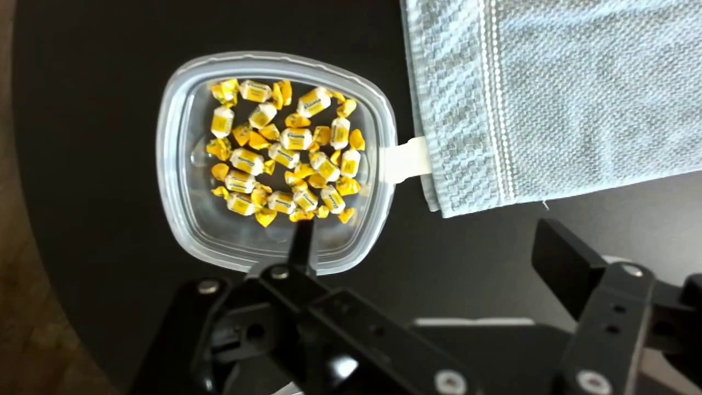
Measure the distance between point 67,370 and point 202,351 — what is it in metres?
1.848

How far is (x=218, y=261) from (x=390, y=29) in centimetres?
22.8

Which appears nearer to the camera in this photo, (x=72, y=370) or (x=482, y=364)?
(x=482, y=364)

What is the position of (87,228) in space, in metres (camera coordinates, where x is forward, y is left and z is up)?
(0.371, 0.246, -0.027)

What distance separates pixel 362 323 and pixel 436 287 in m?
0.339

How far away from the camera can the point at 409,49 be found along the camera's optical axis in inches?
12.28

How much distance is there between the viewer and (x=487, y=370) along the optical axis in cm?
8.2

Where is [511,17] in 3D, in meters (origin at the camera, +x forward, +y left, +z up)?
(0.301, -0.118, 0.136)

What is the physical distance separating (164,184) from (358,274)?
19.7 cm

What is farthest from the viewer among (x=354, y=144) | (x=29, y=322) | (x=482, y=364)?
(x=29, y=322)

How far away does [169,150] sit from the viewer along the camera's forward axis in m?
0.289

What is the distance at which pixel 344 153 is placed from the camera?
1.108 feet

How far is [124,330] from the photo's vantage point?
1.384ft

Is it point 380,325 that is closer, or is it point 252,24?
point 380,325

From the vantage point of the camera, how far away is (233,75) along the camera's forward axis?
0.893ft

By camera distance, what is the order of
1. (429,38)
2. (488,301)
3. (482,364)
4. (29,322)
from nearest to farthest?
(482,364) < (429,38) < (488,301) < (29,322)

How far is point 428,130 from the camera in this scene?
13.14 inches

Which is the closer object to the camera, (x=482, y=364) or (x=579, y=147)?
(x=482, y=364)

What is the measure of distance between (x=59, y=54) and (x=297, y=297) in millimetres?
326

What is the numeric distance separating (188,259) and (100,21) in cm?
21.2

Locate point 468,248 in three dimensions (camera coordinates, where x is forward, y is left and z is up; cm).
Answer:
(39.1, -11.1, -4.8)

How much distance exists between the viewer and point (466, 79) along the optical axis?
0.320m

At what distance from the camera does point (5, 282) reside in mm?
1330
